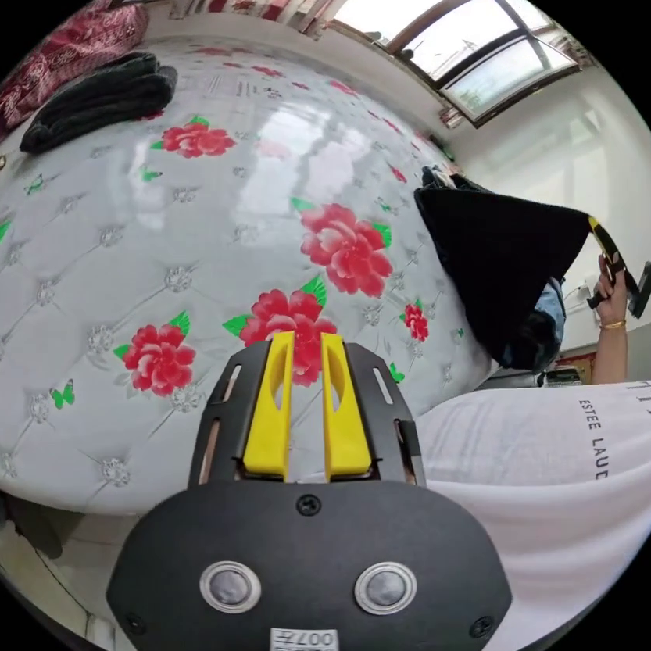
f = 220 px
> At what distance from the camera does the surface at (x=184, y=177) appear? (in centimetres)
32.7 centimetres
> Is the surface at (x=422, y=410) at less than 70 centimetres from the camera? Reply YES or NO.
YES
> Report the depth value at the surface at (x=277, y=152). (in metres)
0.472 metres
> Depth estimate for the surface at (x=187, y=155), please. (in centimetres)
34.1 centimetres
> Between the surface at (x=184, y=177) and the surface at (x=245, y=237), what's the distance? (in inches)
7.8 inches
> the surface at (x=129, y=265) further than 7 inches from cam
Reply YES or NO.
YES
